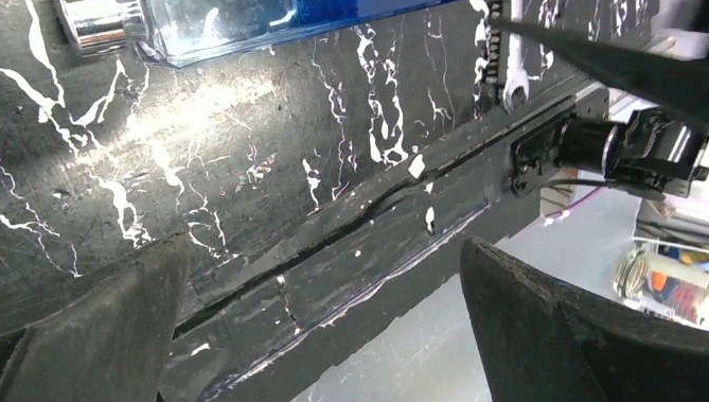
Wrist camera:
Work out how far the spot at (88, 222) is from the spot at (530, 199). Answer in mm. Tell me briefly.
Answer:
475 mm or so.
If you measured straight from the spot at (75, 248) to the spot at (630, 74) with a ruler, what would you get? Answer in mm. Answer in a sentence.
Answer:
They're about 295 mm apart.
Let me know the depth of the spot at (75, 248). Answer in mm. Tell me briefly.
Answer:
Looks like 260 mm.
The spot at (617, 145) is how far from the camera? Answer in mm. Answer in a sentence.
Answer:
The camera is 501 mm from the spot at (617, 145).
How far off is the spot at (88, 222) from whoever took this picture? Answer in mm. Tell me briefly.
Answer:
Depth: 260 mm.
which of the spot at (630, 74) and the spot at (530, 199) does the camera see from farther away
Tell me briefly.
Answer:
Looks like the spot at (530, 199).
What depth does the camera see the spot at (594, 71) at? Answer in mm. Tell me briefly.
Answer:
203 mm.
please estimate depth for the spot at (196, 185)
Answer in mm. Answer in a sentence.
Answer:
It's about 296 mm away.
